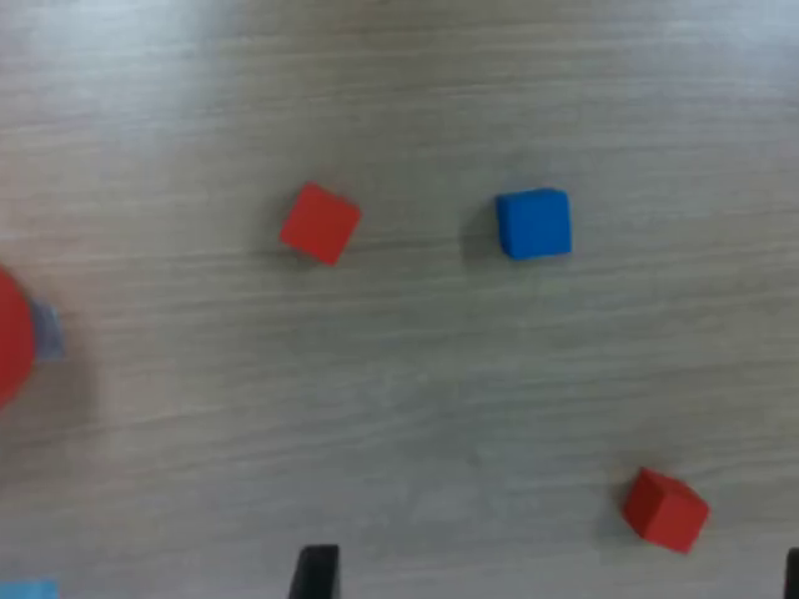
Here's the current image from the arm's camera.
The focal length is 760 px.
If this camera image were flipped horizontally once, which side of the red cube @ [321, 224] would the blue cube @ [536, 224] be on: right or left? Answer: Left.
If a divider is placed between the blue cube @ [536, 224] and the red cube @ [321, 224], on which side of it in the image does the red cube @ [321, 224] end up, left or right? Answer: Left.
